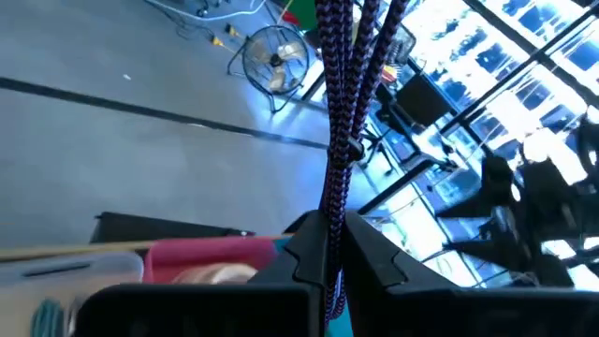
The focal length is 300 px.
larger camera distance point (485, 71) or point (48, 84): point (485, 71)
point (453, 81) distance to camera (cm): 312
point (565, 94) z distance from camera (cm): 254
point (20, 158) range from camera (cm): 115
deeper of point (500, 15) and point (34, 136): point (500, 15)
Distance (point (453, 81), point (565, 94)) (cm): 92
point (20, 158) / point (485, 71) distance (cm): 349
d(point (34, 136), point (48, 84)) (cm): 34
